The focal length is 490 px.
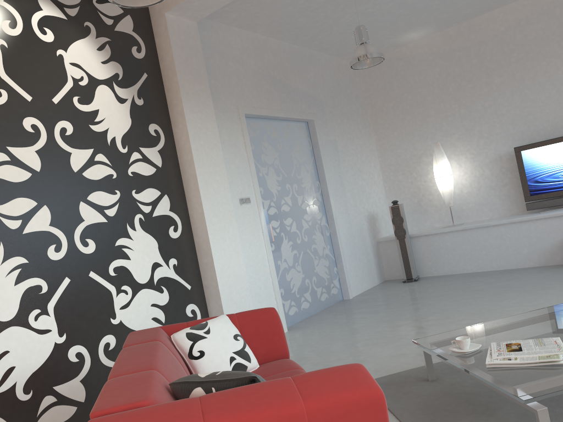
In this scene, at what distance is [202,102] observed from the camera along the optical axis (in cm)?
468

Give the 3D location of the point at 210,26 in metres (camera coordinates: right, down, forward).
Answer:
(-0.77, -2.00, 5.27)

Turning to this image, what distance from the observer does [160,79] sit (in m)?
4.58

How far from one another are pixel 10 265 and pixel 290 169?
3590 mm

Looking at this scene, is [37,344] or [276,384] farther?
[37,344]

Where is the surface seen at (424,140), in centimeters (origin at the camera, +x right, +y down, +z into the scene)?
(221, -109, 753)

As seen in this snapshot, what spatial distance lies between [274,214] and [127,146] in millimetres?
2092

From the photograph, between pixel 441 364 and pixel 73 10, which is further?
pixel 73 10

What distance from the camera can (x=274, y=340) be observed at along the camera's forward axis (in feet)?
9.88

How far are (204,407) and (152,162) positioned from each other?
3158 millimetres

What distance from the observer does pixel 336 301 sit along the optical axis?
647cm

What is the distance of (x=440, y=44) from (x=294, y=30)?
2.50 meters

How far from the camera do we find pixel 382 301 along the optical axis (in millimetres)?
5988

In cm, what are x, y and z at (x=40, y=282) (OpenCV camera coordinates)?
(-168, 50, 339)

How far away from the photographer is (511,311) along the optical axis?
4408 millimetres

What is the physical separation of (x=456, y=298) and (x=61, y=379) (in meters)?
3.97

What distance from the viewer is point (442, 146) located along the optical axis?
24.2ft

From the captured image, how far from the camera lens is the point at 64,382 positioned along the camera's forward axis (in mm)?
3409

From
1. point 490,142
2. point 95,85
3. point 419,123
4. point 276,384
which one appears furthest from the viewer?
point 419,123

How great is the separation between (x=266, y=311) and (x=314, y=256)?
3196mm

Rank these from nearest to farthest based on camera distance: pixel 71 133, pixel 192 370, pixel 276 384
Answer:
pixel 276 384, pixel 192 370, pixel 71 133

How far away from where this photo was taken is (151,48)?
4.56 m

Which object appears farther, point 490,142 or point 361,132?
point 361,132
